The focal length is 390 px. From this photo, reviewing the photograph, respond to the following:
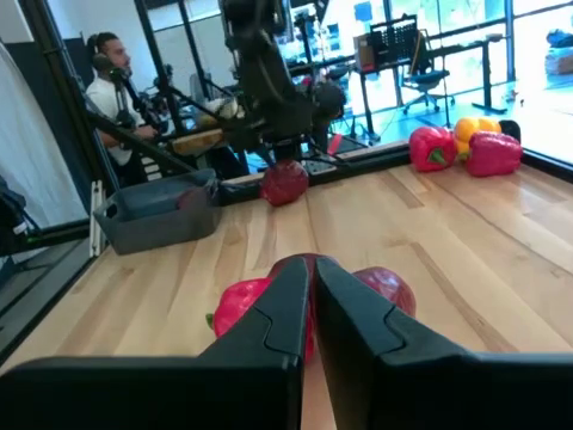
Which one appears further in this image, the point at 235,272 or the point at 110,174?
the point at 110,174

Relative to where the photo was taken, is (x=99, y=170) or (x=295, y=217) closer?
(x=295, y=217)

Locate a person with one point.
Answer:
[104,94]

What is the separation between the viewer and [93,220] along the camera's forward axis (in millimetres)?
708

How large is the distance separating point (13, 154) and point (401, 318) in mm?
3217

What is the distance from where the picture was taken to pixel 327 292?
3.34 inches

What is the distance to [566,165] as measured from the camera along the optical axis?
553mm

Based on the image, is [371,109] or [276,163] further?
[371,109]

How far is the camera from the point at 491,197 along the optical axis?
54.3cm

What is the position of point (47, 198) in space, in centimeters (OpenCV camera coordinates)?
(-180.6, -12.2, 286.7)

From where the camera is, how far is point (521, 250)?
0.411 meters

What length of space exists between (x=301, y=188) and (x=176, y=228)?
0.230 metres

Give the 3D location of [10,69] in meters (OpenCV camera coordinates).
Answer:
(-1.986, -1.042, 2.714)

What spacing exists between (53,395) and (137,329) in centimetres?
44.4

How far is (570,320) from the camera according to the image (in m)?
0.311

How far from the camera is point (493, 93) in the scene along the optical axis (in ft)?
13.572

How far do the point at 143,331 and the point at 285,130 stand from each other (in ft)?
1.044

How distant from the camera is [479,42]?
384.1 cm
